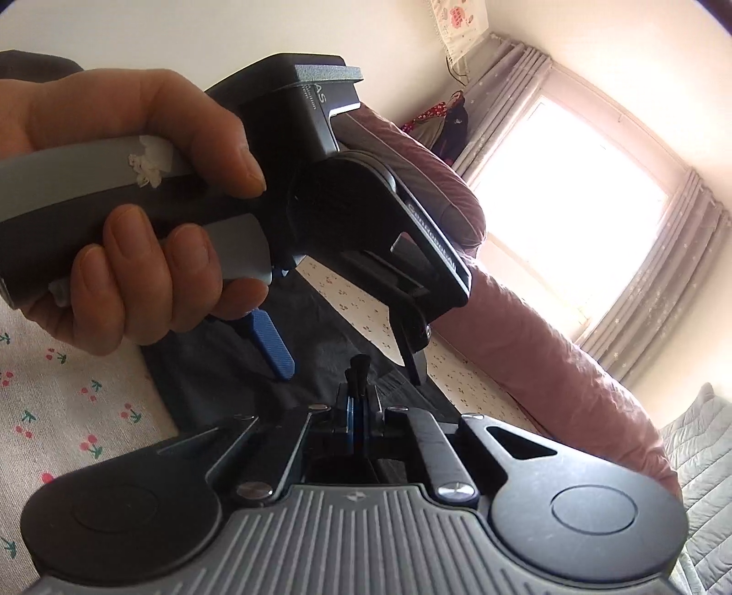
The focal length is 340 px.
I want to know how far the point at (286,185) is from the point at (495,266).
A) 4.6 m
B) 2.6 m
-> B)
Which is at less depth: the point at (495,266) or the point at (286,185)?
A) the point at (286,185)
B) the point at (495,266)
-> A)
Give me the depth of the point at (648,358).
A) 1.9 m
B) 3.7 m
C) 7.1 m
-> A)
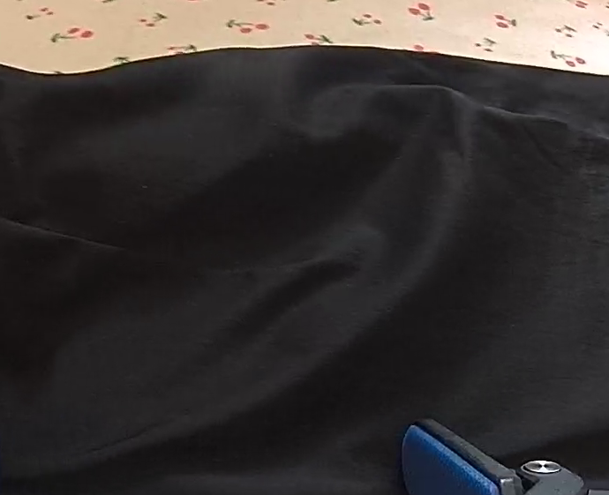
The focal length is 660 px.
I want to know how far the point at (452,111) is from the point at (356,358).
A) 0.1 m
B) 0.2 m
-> A)
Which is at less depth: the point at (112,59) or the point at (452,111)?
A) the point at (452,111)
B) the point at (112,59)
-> A)
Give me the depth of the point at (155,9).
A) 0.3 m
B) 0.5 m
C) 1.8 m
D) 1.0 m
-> A)
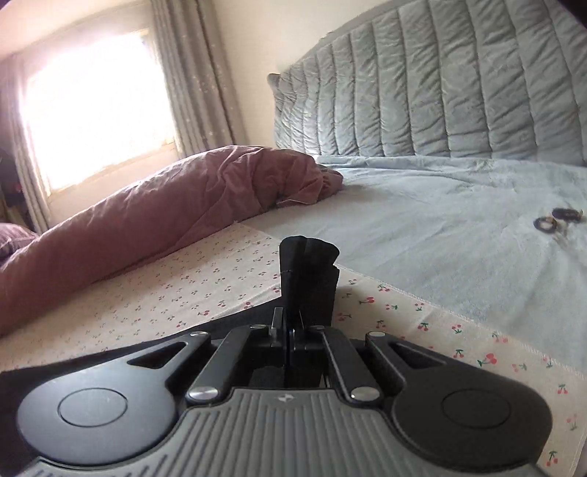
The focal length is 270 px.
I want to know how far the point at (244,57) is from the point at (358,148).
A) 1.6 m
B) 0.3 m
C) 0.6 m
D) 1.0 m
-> A)
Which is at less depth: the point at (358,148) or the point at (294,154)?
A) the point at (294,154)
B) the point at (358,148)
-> A)
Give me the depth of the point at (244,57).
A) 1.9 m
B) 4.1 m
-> A)
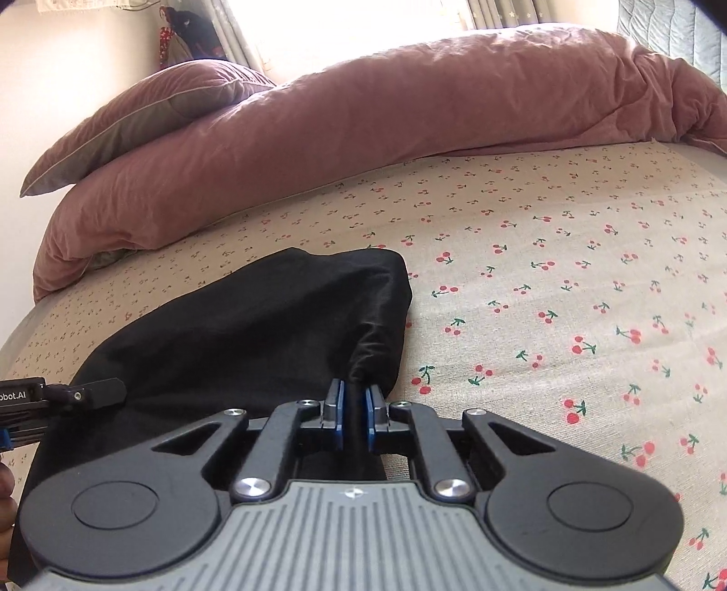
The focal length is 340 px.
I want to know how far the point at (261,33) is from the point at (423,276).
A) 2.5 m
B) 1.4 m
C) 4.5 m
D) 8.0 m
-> A)
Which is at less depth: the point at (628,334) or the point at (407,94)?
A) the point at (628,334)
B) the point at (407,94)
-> A)
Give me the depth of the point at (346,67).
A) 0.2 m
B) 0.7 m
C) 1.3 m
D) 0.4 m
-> D)
